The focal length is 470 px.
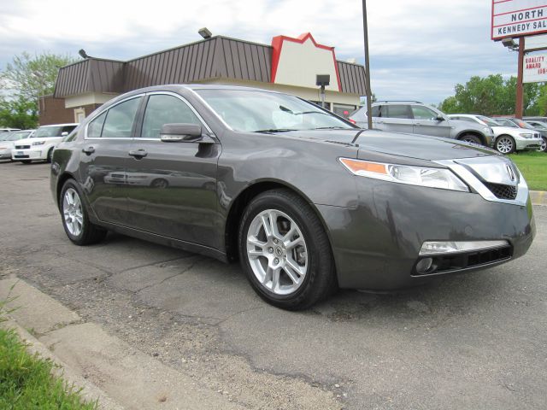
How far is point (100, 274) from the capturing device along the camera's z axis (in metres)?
4.04

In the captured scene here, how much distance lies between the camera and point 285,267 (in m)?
3.04

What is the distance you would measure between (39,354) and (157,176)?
5.78 ft

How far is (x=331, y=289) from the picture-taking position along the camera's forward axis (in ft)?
9.55

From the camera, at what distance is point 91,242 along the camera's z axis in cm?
505

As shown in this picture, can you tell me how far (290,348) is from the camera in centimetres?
260

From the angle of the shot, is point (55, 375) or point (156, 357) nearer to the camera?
point (55, 375)

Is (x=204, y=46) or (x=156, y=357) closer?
(x=156, y=357)

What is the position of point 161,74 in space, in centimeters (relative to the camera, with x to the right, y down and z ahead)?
(-458, -535, 1947)

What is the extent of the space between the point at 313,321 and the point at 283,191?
0.83 m

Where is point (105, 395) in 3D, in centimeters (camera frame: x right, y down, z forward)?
(-73, 83, 207)

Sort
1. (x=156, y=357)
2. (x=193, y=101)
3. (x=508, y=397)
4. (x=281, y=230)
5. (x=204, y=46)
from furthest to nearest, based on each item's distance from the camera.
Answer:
1. (x=204, y=46)
2. (x=193, y=101)
3. (x=281, y=230)
4. (x=156, y=357)
5. (x=508, y=397)

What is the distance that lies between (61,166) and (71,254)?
1087 mm

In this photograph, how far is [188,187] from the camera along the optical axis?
354 cm

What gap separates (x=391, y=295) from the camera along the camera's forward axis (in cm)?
326

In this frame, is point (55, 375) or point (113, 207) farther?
point (113, 207)

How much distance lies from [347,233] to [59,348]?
1.76 meters

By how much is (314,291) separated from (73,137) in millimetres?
3603

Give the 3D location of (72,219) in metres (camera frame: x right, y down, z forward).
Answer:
(-2.19, 0.16, 5.15)

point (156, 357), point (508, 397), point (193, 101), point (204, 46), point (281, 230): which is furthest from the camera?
point (204, 46)

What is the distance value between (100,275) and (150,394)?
202cm

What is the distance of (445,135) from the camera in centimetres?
1356

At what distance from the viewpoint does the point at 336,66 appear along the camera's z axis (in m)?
22.3
